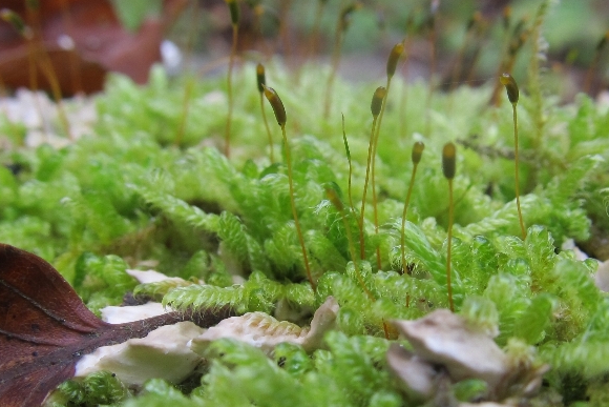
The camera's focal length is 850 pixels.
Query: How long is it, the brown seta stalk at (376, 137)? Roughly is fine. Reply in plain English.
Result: The estimated length of the brown seta stalk at (376, 137) is 2 centimetres.
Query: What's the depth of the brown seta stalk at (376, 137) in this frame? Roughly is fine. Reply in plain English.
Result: The camera sees the brown seta stalk at (376, 137) at a depth of 8 centimetres.
